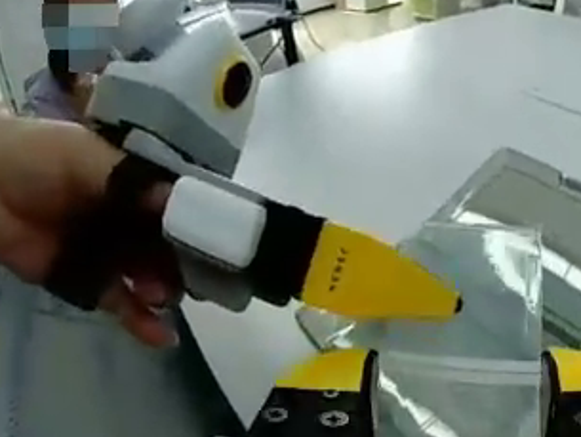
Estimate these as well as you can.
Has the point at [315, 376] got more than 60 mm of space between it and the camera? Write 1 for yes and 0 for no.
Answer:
1
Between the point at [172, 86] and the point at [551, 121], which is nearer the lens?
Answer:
The point at [172, 86]
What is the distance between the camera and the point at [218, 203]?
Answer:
Roughly 130 mm
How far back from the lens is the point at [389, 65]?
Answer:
Roughly 747 mm
